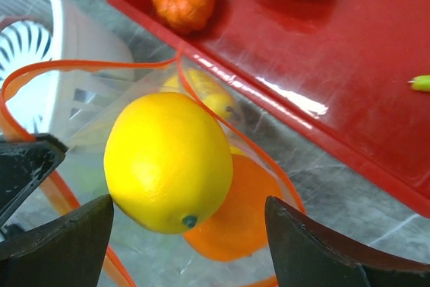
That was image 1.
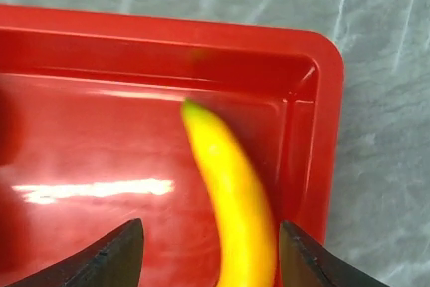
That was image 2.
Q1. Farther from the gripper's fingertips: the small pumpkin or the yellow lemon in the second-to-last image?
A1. small pumpkin

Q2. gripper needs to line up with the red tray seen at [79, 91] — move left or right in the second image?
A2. left

